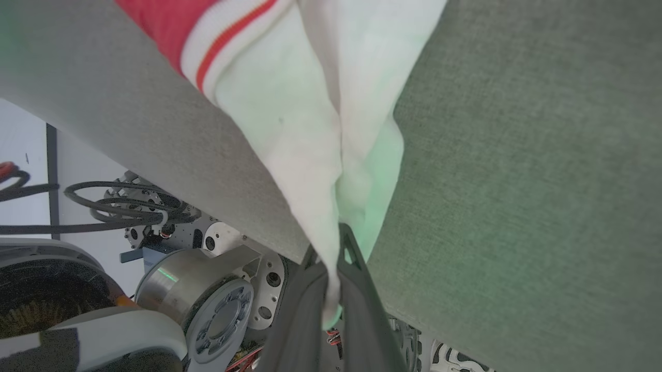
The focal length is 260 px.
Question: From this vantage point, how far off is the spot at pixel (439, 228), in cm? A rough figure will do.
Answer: 10 centimetres

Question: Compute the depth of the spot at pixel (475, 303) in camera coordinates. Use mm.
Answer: 98 millimetres

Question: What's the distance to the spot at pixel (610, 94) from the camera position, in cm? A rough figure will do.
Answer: 7 centimetres

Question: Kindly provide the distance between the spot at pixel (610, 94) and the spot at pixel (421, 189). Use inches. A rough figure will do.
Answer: 2 inches

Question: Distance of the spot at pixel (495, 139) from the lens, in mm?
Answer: 81 millimetres

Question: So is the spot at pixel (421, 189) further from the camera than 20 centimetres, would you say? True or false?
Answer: false

